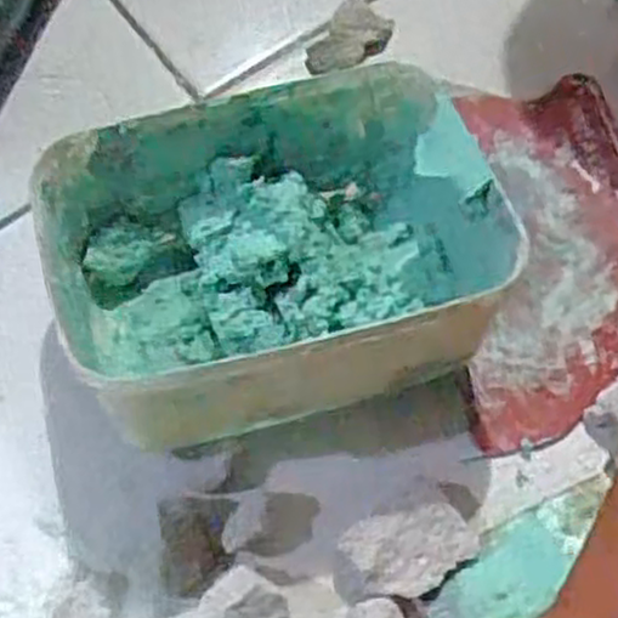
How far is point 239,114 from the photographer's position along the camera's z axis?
43.6 centimetres

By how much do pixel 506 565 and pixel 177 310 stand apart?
194 mm

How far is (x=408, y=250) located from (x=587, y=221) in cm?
10.3

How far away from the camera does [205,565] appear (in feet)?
1.388

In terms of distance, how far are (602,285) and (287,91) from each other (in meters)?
0.193

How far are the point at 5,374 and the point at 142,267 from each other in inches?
3.41

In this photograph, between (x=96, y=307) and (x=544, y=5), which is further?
(x=544, y=5)

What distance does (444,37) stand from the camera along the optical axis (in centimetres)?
54.4

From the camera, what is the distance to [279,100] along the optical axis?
43.4 centimetres

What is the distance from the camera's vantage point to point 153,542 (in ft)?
1.408

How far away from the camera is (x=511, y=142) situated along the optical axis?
0.509 meters

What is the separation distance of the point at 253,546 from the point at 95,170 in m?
0.190

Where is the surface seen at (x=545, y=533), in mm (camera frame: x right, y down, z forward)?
(107, 101, 431)

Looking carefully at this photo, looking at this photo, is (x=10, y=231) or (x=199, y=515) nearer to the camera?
(x=199, y=515)

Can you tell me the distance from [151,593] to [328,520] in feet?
0.285

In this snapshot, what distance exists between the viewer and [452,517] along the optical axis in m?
0.426

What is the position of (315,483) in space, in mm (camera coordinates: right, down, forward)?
(3, 82, 444)

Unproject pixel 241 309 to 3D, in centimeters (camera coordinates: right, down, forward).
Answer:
(-3.2, 0.0, 43.1)

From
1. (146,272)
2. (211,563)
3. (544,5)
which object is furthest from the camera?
(544,5)

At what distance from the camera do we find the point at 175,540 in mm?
424

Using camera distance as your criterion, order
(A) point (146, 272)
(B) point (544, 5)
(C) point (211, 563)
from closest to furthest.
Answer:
(C) point (211, 563)
(A) point (146, 272)
(B) point (544, 5)

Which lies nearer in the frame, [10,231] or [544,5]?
[10,231]

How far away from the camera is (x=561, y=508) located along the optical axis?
437 mm
